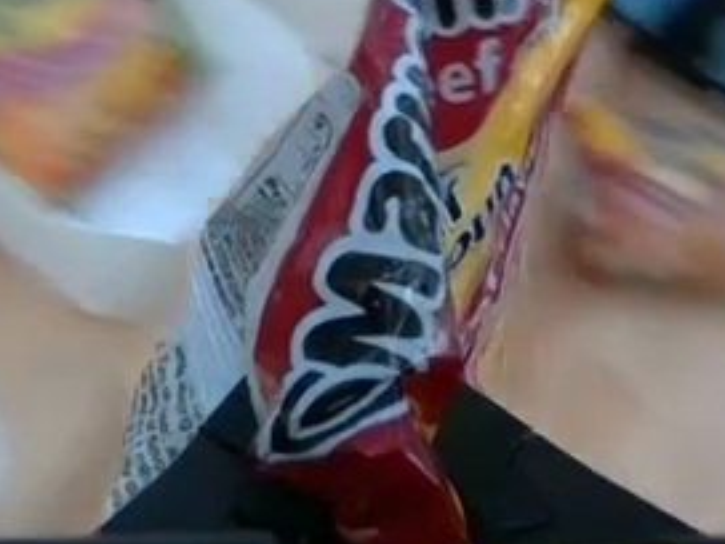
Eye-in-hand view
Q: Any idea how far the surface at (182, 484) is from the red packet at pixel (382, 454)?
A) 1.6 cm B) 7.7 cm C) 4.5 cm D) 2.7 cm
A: A) 1.6 cm
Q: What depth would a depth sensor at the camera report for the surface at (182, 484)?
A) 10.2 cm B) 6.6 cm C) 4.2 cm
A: B) 6.6 cm
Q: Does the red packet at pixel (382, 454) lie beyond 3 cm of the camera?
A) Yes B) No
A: A) Yes
